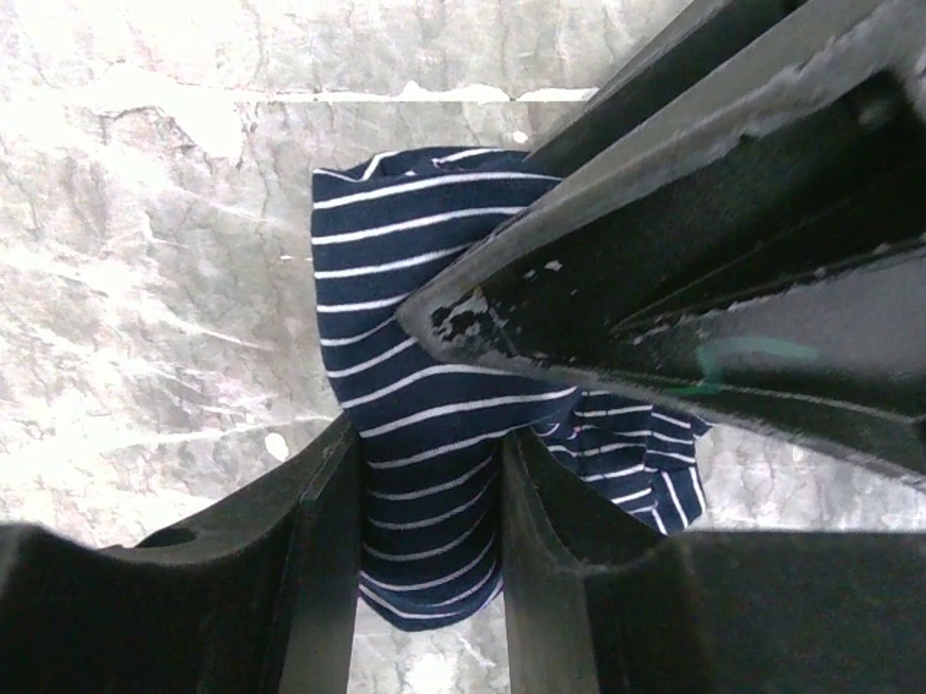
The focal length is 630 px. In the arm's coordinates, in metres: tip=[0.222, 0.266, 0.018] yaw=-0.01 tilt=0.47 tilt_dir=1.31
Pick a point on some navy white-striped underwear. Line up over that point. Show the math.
Navy white-striped underwear: pixel (405, 208)
Where the gripper would land: (432, 422)
Gap right in the picture ≈ -0.006 m
Gap up in the picture ≈ 0.055 m
Picture right, in the arm's axes = (cos(yaw), sin(yaw)) = (cos(-0.01), sin(-0.01)) = (1.000, -0.010)
Picture up, in the arm's axes = (-sin(yaw), cos(yaw)) = (0.010, 1.000)
Move = gap right * picture right + gap up * picture up = -0.006 * (1.000, -0.010) + 0.055 * (0.010, 1.000) = (-0.005, 0.055) m
New position = tip + move = (0.222, 0.266) + (-0.005, 0.055) = (0.217, 0.321) m
Distance to move = sqrt((-0.005)^2 + 0.055^2) = 0.055 m
Lined up to begin with (within 0.02 m)? 0.055 >= 0.02, so no
